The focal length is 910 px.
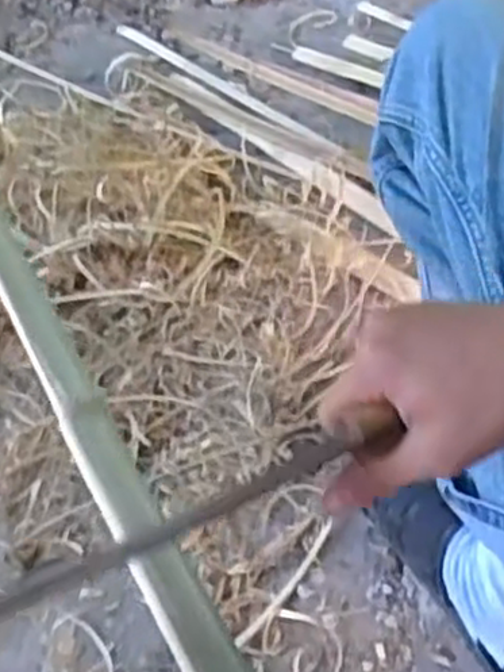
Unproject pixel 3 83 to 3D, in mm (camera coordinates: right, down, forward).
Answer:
(-334, -341, 1233)

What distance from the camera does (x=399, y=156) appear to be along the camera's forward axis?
0.60m

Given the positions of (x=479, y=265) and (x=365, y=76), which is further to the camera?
(x=365, y=76)

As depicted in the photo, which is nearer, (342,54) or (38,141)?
(38,141)

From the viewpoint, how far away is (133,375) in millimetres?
937

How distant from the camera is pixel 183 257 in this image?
3.216 ft

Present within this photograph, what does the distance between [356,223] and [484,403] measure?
1.978 feet

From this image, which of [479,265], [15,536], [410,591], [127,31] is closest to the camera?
[479,265]

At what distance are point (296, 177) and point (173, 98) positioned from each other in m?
0.22

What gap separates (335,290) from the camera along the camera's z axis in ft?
3.12

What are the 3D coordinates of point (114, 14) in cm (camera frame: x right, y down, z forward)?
(-20.8, -47.8, 133.1)

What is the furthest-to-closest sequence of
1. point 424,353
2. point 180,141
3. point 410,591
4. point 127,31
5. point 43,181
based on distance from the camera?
point 127,31, point 180,141, point 43,181, point 410,591, point 424,353

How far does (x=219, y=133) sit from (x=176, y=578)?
30.30 inches

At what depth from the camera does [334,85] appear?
3.672ft

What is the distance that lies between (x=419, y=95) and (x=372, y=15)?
2.392 feet

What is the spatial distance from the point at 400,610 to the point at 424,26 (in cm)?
47.7

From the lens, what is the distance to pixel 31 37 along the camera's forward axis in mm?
1308

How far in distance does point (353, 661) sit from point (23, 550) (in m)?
0.30

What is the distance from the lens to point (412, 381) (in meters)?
0.42

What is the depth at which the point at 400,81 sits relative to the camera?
22.55 inches

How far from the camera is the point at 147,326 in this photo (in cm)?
96.6

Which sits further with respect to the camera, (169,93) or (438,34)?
(169,93)

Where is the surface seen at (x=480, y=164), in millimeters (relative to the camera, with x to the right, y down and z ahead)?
(137, -102, 530)
